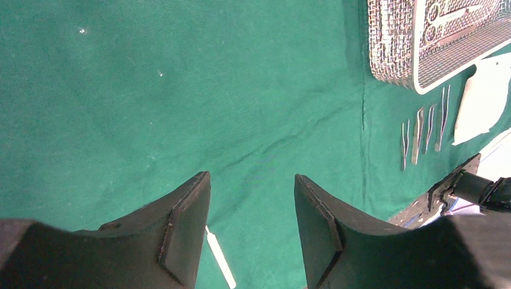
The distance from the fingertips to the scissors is 16 inches.
